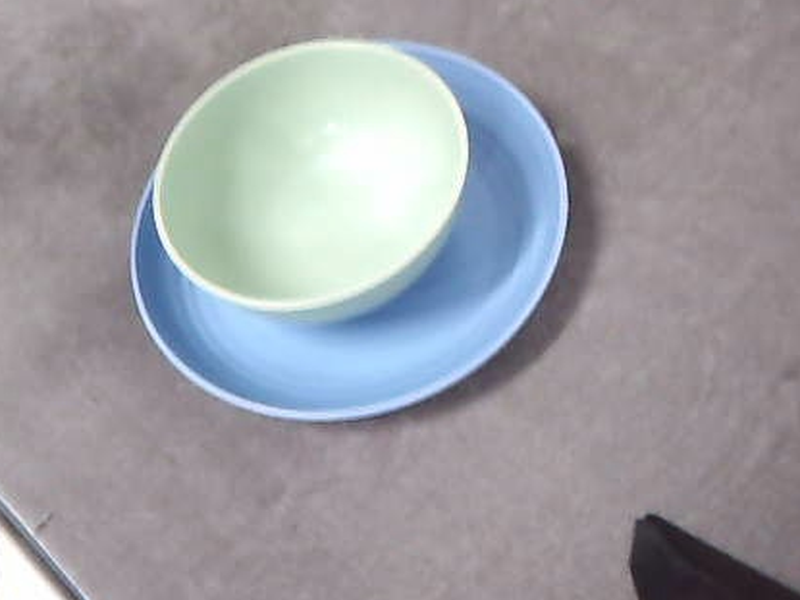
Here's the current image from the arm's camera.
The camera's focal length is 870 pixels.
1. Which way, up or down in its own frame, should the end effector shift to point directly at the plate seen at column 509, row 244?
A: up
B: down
B
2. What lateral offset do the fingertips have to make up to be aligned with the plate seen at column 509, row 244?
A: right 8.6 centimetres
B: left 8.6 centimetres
A
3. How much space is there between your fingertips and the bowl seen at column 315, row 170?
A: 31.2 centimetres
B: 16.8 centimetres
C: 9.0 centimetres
A
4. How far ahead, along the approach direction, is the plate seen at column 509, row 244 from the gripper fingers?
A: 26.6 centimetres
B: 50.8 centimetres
A
